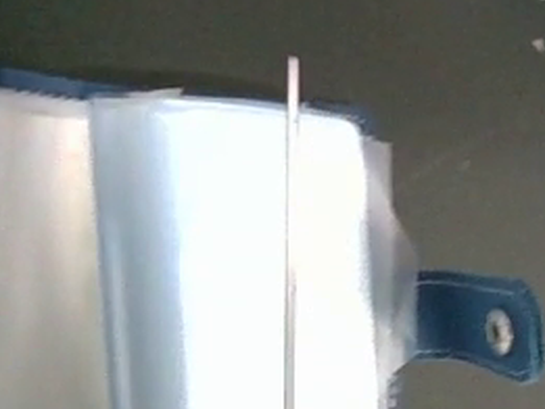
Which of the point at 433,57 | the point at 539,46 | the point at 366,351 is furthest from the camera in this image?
the point at 539,46

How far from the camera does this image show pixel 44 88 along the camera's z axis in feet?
0.444

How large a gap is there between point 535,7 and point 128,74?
0.168m

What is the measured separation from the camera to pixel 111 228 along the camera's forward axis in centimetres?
13.0

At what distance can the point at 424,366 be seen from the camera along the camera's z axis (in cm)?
20.9

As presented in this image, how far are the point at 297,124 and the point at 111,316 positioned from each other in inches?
2.21

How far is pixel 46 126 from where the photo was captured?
12.4cm

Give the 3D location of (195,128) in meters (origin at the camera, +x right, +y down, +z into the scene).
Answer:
(-0.013, -0.013, 0.143)

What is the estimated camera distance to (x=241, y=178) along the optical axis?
15.0 cm

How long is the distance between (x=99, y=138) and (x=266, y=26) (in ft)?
0.192

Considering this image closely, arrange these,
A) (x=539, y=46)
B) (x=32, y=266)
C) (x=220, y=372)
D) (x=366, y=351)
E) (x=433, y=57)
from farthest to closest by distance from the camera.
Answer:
1. (x=539, y=46)
2. (x=433, y=57)
3. (x=366, y=351)
4. (x=220, y=372)
5. (x=32, y=266)

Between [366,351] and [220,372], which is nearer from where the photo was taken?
[220,372]

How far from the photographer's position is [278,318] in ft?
0.502

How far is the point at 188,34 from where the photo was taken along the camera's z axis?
6.27 inches

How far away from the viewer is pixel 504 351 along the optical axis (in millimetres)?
171

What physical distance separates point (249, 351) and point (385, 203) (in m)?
0.058

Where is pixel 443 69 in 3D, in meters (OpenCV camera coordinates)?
(0.046, -0.036, 0.224)

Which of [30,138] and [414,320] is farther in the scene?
[414,320]

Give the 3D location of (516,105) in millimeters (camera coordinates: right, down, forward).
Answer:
(75, -31, 254)

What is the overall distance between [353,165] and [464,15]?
8.3 centimetres

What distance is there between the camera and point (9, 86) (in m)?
0.130

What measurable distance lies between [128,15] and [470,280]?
0.300ft

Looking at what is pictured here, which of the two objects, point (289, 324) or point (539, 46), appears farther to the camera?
point (539, 46)
